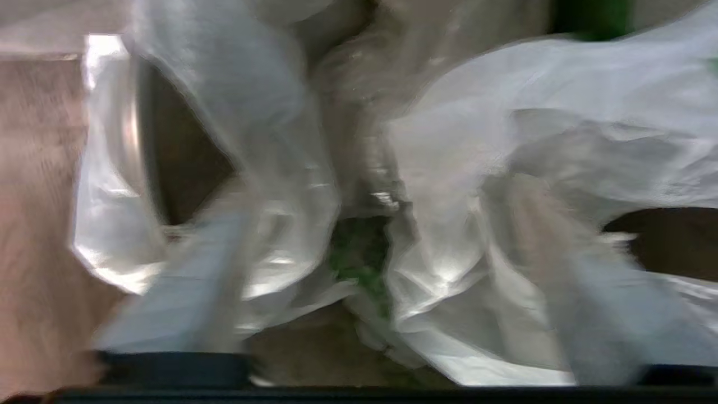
The camera is separated from the spot at (26, 339) by 0.527 meters.
Compared with the spot at (39, 108), the spot at (29, 373) is farther from the lens by 0.137 meters.
Of the two, the spot at (70, 155) and the spot at (77, 326), the one nearest the camera is the spot at (70, 155).
The spot at (29, 373) lies at a distance from the spot at (114, 295) of about 0.226 meters.
The camera is separated from the spot at (114, 295) by 0.486 meters.
In camera coordinates, the spot at (45, 219) has a depth of 0.455 meters.
The spot at (39, 108) and the spot at (77, 326) sit about 0.300 meters from each other.
